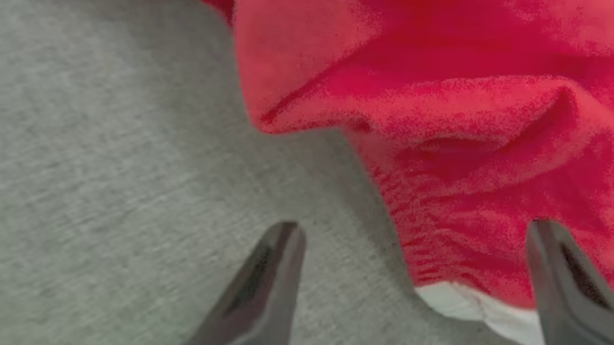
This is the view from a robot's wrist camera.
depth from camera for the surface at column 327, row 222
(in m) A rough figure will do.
0.13 meters

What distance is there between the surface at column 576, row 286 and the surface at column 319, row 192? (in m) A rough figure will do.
0.07 meters

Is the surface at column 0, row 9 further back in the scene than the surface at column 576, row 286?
Yep

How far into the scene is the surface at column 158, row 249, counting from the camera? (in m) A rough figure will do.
0.12 meters

